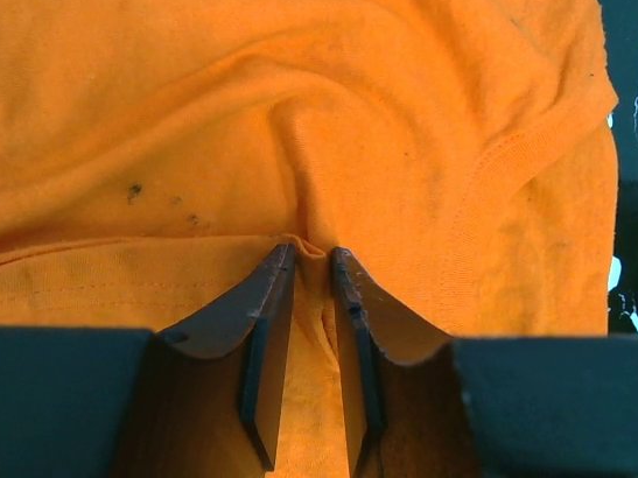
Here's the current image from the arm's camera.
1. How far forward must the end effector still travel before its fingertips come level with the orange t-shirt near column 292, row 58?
5.2 centimeters or so.
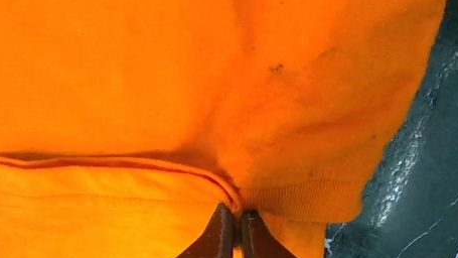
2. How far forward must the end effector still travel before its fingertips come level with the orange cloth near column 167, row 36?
4.0 centimeters or so.
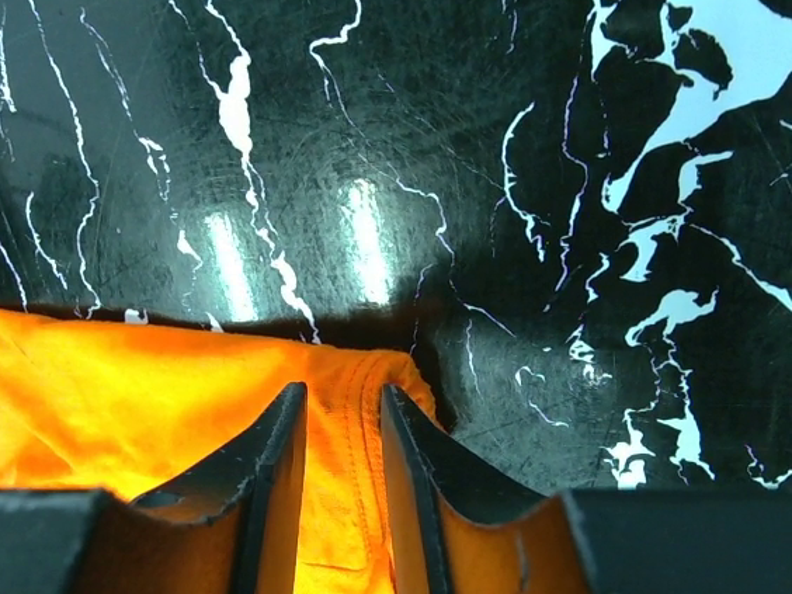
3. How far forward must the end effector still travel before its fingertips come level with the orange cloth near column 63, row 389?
5.3 centimeters or so.
